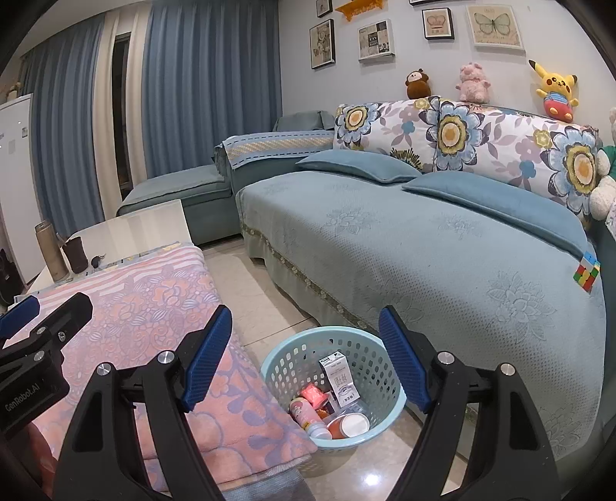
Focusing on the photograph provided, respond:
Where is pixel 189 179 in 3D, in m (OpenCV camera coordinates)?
(-0.791, -0.475, 1.400)

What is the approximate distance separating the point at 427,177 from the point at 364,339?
59.2 centimetres

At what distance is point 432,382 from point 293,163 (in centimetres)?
131.9

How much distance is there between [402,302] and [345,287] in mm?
171

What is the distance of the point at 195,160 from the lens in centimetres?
205.8

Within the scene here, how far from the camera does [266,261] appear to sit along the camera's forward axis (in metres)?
1.056

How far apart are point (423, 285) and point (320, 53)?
2066 mm

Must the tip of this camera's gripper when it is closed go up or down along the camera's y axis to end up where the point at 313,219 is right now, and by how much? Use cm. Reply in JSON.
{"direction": "up", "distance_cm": 12.3}

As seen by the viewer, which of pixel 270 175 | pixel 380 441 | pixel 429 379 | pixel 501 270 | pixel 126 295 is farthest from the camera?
pixel 270 175

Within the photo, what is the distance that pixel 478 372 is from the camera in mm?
62

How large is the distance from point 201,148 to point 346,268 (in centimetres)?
215.8

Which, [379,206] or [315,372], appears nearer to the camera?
[315,372]

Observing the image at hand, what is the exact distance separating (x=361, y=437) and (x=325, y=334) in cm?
24.8

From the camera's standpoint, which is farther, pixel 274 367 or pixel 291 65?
pixel 291 65

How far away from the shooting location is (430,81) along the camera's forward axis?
930 mm

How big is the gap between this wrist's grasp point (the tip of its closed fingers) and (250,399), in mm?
157

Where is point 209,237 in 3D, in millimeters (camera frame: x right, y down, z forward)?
(-623, -84, 1425)

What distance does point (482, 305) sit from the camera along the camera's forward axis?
29.7cm

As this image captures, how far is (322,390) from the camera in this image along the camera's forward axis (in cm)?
53.6

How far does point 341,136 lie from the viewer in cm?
123.0

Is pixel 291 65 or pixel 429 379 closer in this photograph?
pixel 429 379

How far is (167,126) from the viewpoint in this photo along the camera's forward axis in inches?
70.06

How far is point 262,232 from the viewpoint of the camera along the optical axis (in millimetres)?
1031

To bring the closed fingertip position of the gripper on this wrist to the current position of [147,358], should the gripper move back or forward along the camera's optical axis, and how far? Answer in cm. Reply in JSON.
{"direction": "forward", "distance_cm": 11.4}

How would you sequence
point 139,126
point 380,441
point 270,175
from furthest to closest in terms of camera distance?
1. point 139,126
2. point 270,175
3. point 380,441

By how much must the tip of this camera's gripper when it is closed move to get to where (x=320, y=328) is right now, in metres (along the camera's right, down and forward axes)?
(0.028, 0.133, 0.368)

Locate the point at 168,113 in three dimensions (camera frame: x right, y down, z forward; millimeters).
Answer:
(-1346, -1321, 1720)
